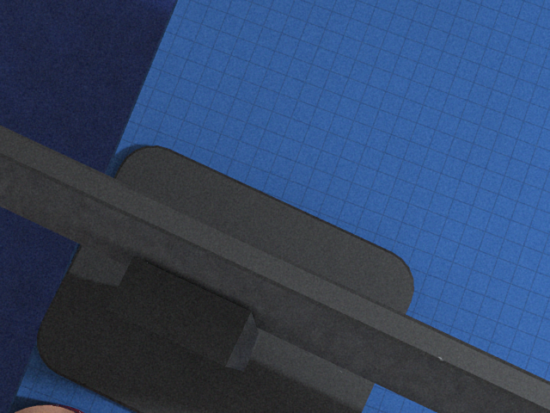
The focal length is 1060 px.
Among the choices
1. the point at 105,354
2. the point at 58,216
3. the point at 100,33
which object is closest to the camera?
the point at 58,216

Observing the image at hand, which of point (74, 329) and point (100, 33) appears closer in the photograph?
point (74, 329)

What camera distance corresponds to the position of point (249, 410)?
70.2cm

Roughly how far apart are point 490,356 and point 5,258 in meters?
1.368

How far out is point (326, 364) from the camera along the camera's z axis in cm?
70.7

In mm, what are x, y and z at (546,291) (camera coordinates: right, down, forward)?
(186, 58, 725)

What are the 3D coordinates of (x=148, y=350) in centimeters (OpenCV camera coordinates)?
(-8.5, 9.6, 70.8)

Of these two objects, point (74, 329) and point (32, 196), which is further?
point (74, 329)

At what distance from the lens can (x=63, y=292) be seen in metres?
0.715

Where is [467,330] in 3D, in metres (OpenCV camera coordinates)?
(0.131, 0.084, 0.721)

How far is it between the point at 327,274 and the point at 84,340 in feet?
0.555

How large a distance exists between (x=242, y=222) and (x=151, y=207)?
1.420 ft

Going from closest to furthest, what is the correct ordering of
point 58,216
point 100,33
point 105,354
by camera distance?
point 58,216
point 105,354
point 100,33

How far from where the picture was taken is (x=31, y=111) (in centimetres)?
160.8

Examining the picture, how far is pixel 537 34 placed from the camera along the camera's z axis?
0.754m

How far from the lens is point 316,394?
70.4 cm

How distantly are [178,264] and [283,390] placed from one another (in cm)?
33.3

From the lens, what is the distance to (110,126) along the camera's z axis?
160.5 centimetres

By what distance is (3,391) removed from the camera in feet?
5.055

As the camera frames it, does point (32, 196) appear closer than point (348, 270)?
Yes

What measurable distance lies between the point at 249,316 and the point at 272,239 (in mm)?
274

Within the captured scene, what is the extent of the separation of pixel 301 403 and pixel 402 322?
0.430 metres

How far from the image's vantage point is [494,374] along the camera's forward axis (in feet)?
0.928
